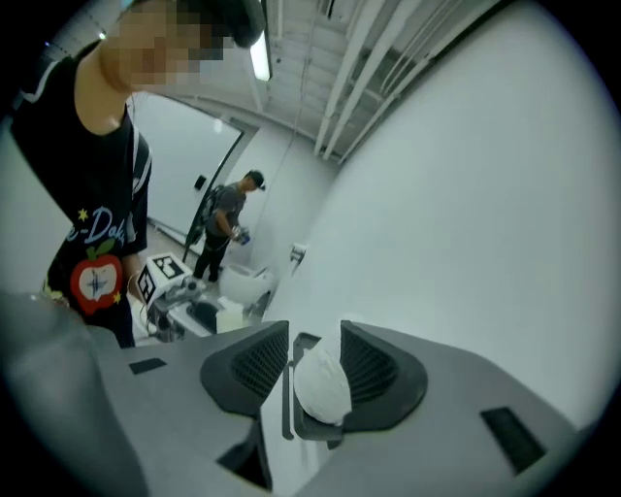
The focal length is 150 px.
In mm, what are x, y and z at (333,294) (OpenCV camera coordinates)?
(64, 138, 417)

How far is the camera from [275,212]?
229.7cm

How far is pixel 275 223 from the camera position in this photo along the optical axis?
230.6cm

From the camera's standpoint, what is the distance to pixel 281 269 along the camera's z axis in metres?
2.328

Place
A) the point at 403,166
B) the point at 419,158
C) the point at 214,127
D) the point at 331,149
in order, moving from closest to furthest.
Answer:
the point at 419,158, the point at 403,166, the point at 214,127, the point at 331,149

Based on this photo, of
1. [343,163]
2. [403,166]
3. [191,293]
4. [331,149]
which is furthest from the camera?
[343,163]

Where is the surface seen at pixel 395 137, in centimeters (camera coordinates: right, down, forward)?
(41.3, -54.4, 56.5)

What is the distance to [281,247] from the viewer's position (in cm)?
232.6

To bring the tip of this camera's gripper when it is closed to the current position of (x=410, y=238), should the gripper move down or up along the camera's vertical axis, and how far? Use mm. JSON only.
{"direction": "up", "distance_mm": 71}

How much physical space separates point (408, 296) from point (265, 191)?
2.459 metres

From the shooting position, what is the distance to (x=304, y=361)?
15.9 cm

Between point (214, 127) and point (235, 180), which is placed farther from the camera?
point (235, 180)

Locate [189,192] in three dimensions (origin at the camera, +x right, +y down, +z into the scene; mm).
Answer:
(-893, -404, 859)

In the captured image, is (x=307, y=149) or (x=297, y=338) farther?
(x=307, y=149)

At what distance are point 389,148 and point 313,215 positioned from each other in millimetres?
1808

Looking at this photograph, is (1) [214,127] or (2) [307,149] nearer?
(1) [214,127]

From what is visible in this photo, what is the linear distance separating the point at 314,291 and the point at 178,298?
46.3 centimetres

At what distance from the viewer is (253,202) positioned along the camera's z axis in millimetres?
2244

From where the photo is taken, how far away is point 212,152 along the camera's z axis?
0.857 meters

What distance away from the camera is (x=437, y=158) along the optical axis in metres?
0.246

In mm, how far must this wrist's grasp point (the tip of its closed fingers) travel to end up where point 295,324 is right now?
548

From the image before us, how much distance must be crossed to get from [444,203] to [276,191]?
2.383 metres

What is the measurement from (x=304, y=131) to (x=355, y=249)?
8.542 ft

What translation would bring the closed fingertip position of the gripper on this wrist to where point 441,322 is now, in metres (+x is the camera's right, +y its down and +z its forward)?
(0.158, 0.034, 0.020)

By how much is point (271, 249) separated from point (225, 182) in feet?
4.505

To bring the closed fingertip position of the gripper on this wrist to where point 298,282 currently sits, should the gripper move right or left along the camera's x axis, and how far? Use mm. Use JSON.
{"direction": "left", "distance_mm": 81}

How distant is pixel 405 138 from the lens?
0.457m
